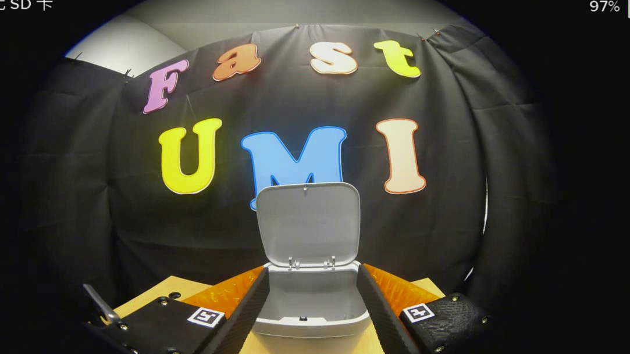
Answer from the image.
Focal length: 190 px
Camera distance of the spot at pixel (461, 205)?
Around 22.0 inches

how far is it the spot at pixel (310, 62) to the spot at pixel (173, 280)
Around 46.8 inches

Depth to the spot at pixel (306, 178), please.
Around 23.3 inches

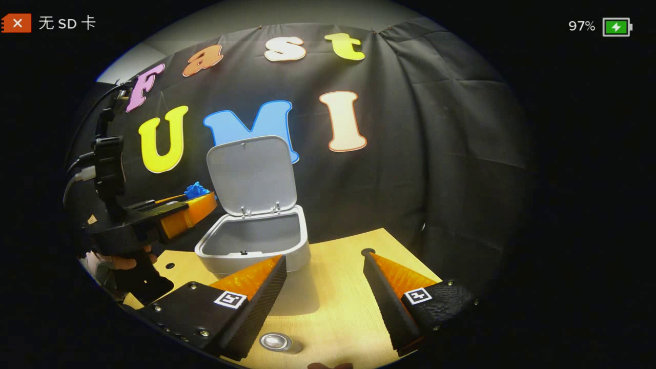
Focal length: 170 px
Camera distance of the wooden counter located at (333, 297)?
Around 14.1 inches

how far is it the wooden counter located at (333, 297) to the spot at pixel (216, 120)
Around 31.3 inches

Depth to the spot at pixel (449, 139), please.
Around 20.8 inches

